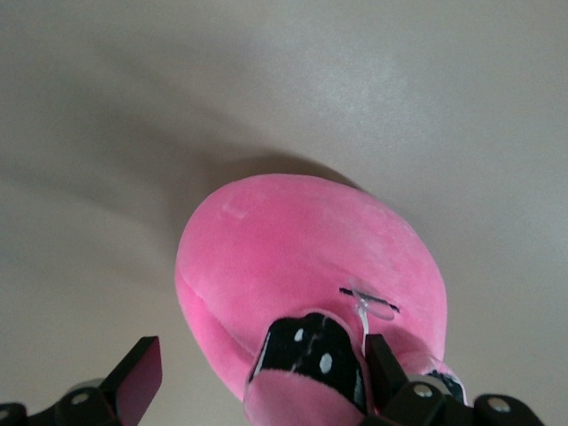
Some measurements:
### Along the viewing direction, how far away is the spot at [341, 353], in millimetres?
I'd estimate 135 millimetres.

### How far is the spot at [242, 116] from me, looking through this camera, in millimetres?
That's 244 millimetres.

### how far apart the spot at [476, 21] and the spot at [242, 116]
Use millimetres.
Looks like 169 millimetres.

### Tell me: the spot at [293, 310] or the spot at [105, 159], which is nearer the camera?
Closer: the spot at [293, 310]

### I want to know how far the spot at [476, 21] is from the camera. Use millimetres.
228 millimetres or so.

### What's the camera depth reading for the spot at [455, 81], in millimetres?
243 millimetres from the camera.

